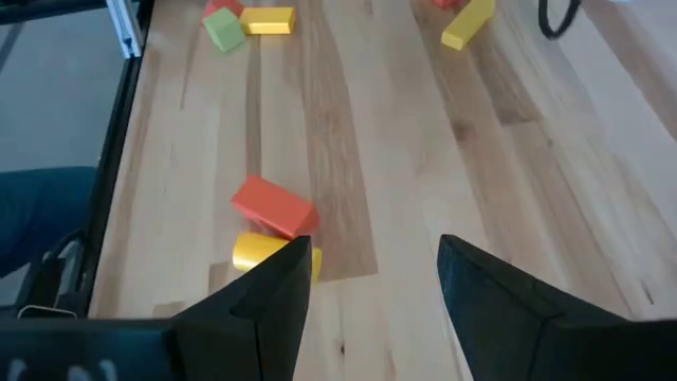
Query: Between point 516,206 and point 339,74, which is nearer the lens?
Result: point 516,206
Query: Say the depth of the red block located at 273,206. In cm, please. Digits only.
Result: 26.3
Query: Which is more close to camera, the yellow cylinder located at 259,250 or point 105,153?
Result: yellow cylinder located at 259,250
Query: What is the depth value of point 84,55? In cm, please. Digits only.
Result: 41.8
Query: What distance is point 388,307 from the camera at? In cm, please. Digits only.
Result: 25.0
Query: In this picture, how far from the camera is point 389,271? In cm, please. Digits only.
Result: 26.1
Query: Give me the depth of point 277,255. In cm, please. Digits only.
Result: 8.9
